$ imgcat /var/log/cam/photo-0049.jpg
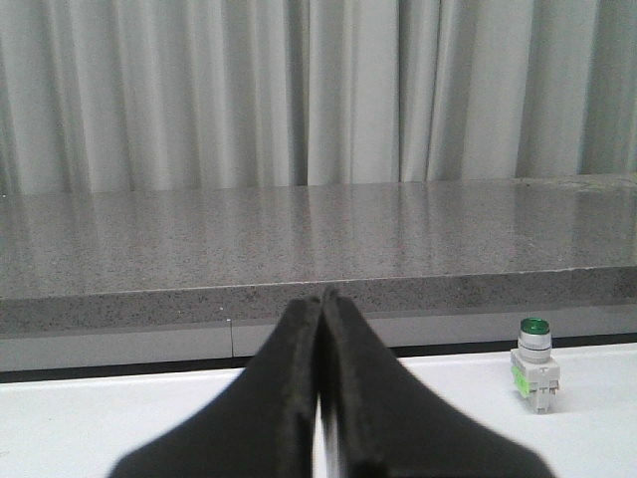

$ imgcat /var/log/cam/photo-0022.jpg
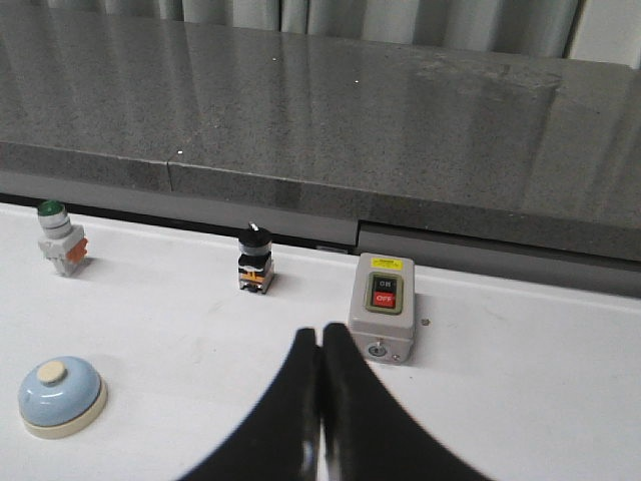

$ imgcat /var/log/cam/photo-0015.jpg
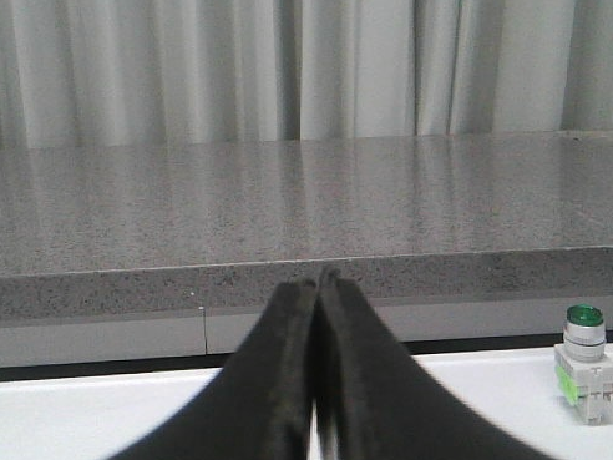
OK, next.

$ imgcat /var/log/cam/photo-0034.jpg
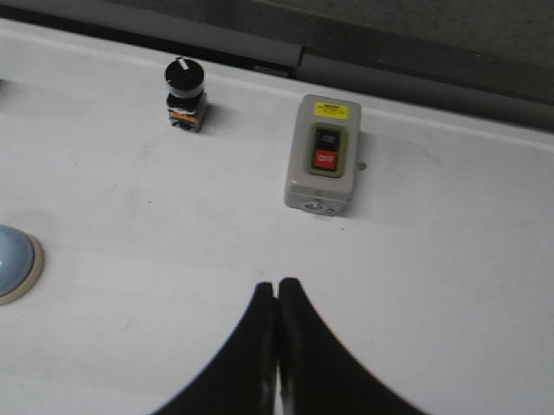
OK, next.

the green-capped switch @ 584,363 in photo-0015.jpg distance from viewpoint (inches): 17.5
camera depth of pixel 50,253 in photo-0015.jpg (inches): 22.2
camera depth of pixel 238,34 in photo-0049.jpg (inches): 42.6
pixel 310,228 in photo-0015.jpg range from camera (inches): 23.9
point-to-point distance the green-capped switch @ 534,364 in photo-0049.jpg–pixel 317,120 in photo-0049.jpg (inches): 30.9
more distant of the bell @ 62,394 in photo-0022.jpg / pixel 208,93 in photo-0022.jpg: pixel 208,93 in photo-0022.jpg
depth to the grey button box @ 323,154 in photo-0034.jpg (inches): 14.7
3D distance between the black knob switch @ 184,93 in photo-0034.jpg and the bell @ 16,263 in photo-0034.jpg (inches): 7.5
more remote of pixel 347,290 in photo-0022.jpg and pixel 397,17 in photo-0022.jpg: pixel 397,17 in photo-0022.jpg
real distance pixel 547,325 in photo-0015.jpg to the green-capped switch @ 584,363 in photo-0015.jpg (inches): 4.7
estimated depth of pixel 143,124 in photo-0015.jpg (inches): 44.6
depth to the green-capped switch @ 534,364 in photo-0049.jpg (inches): 17.3
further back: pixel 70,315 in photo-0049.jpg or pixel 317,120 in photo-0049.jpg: pixel 317,120 in photo-0049.jpg
